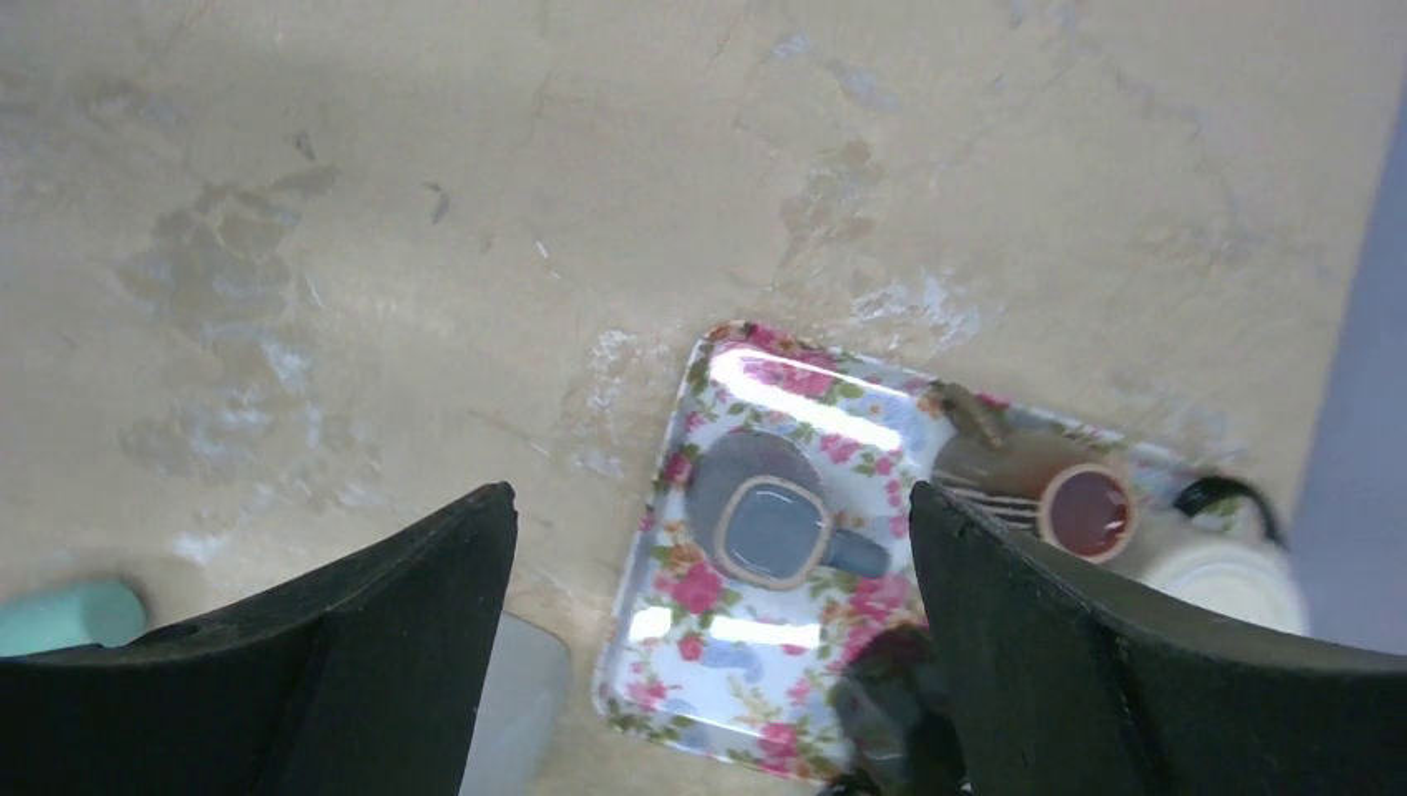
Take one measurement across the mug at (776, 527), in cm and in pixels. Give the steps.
Actual size ≈ 5.0 cm
Opposite edges: (724, 573), (822, 488)
Size in pixels = √((822 − 724)² + (573 − 488)²) = 130 px
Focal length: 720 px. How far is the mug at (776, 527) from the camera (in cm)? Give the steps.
Distance = focal length × actual size ÷ size in pixels = 720 × 5.0 ÷ 130 = 27.7 cm
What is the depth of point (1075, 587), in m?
0.087
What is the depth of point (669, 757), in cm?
37.5
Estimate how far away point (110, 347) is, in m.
0.347
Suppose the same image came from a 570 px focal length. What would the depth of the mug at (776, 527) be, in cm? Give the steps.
Distance = focal length × actual size ÷ size in pixels = 570 × 5.0 ÷ 130 = 21.9 cm
